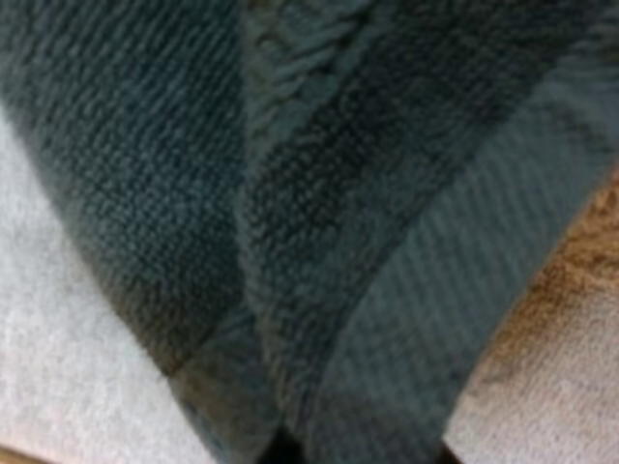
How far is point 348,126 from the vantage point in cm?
12.2

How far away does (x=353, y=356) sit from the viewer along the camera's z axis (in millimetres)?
107

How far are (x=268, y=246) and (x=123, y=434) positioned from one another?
0.109m

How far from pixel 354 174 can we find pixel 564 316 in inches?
3.18

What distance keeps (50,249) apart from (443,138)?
0.354 feet

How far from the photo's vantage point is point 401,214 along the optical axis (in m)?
0.120

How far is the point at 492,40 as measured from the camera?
12.1 centimetres

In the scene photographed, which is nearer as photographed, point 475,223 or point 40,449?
point 475,223

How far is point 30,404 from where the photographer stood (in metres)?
0.185

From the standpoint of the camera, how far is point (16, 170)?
150mm

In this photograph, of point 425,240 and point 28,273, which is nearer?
point 425,240

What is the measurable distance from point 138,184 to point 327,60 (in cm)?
5.1

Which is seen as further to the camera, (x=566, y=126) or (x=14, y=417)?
(x=14, y=417)

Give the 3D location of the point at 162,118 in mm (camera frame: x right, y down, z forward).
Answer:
(-35, -27, 132)

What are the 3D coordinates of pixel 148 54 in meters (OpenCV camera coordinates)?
(-0.036, -0.040, 0.127)

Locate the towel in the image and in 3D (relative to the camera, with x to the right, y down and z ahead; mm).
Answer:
[319, 222], at (1, -4, 120)

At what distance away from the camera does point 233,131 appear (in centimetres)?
13.6

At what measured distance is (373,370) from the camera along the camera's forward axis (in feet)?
0.346
